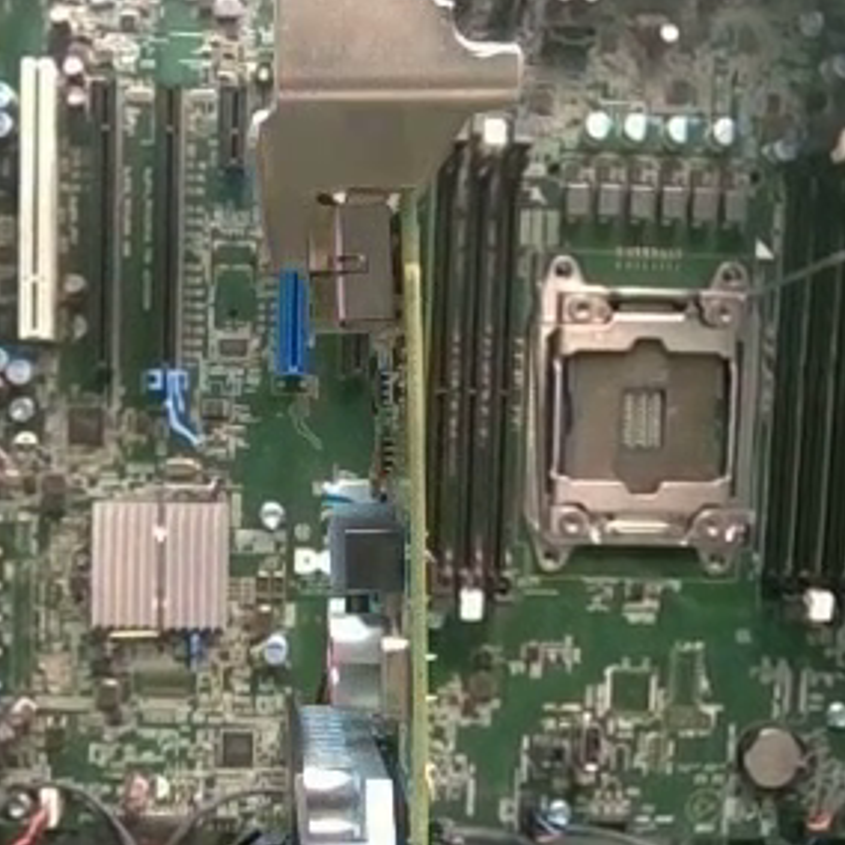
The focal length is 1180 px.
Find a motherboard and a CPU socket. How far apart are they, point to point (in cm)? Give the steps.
Motherboard: at (670, 248), depth ≈ 38.2 cm
CPU socket: at (644, 376), depth ≈ 38.3 cm
Offset across the image ≈ 4.3 cm
Depth offset = 38.3 - 38.2 = 0.1 cm
Distance = √(offset across the image² + depth offset²) = √(4.3² + 0.1²) = 4.3 cm
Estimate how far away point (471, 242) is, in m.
0.377
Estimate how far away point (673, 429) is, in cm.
38.6
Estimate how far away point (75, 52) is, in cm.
37.0
